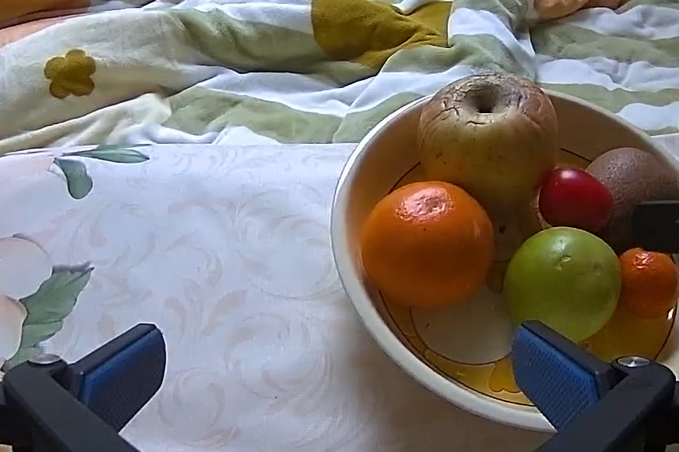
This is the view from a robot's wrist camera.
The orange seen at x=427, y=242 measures 5.7 centimetres across.
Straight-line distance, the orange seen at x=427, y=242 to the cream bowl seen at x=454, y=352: 5.3 centimetres.
